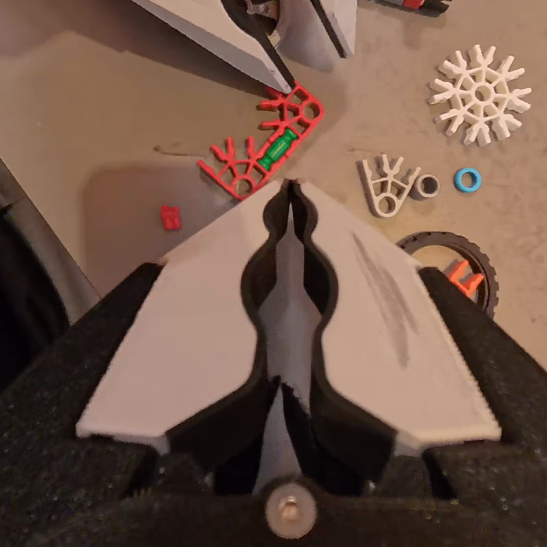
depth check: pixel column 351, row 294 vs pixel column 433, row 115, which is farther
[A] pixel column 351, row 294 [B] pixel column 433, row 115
[B]

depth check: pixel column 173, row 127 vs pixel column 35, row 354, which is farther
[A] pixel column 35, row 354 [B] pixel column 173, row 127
[A]

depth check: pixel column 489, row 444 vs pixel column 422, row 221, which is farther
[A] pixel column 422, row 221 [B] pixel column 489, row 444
[A]

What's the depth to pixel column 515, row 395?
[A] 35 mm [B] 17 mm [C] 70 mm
[C]

